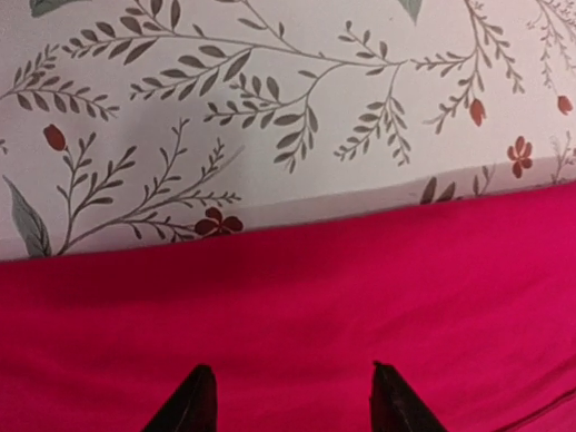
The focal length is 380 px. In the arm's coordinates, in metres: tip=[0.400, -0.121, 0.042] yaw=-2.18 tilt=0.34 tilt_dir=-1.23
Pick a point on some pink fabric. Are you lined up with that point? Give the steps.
Pink fabric: at (502, 302)
Spot straight below the gripper: (273, 318)
Gap right in the picture ~ 0.103 m
Gap up in the picture ~ -0.010 m, after correcting for the viewing angle (in raw pixels, the point is above the landing spot)
Picture right, in the arm's axes = (cos(yaw), sin(yaw)) = (cos(-2.18), sin(-2.18)) = (-0.572, -0.820)
Picture up, in the arm's axes = (-sin(yaw), cos(yaw)) = (0.820, -0.572)
Move = gap right * picture right + gap up * picture up = 0.103 * (-0.572, -0.820) + (-0.010) * (0.820, -0.572) = (-0.067, -0.079) m
Target = tip + move = (0.400, -0.121) + (-0.067, -0.079) = (0.333, -0.200) m
Length of the move = sqrt((-0.067)**2 + (-0.079)**2) = 0.104 m
Lined up (within 0.02 m)? 0.104 >= 0.02, so no
